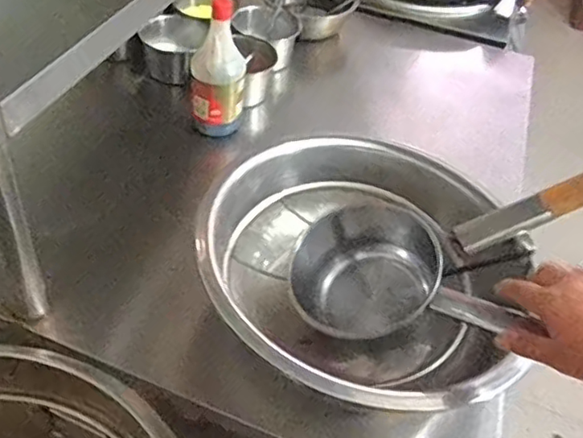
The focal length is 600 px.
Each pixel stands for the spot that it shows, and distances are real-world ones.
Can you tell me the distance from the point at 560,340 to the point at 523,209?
239 millimetres

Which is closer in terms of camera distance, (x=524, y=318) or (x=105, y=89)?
(x=524, y=318)

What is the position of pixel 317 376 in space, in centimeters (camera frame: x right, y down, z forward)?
(2.2, 14.1, 54.9)

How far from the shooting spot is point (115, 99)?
1090 mm

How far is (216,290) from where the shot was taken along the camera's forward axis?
0.59m

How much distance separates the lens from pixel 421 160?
788 millimetres

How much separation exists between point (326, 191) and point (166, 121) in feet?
1.56

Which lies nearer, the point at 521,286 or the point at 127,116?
the point at 521,286

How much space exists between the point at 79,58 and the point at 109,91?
80 millimetres

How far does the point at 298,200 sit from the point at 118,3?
0.54m

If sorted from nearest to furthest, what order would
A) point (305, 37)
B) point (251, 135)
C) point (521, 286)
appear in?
point (521, 286)
point (251, 135)
point (305, 37)

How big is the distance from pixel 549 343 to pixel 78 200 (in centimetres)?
82.9

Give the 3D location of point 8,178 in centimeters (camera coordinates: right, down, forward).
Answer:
(-26.8, -3.9, 54.4)

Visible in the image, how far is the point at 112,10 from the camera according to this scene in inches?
39.87

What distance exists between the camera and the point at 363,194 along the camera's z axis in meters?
0.78

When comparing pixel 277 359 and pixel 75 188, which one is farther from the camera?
pixel 75 188

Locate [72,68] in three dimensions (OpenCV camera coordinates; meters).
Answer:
(-0.399, -0.273, 1.046)

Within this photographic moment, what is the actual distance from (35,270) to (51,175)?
17.46 inches

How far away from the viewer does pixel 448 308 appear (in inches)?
23.56

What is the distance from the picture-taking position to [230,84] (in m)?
0.90

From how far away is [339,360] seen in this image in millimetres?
668

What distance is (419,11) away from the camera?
128.2 centimetres

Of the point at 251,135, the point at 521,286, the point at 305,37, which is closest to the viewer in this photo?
the point at 521,286
